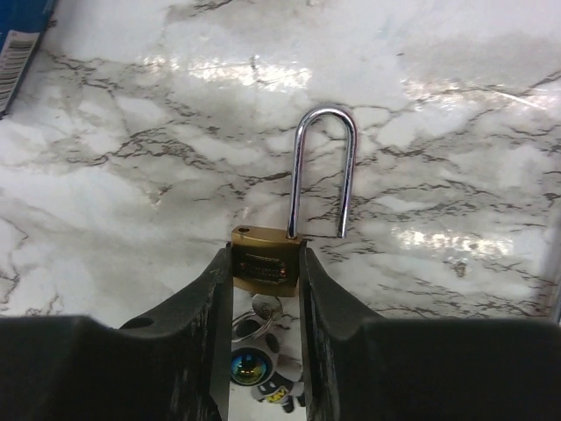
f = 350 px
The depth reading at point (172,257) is 0.164 m.
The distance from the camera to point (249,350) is 0.152 m.
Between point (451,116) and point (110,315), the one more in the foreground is point (451,116).
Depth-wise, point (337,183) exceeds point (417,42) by 0.020 m.
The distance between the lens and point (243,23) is 0.128 m.
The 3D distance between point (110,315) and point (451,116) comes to 0.187 m.
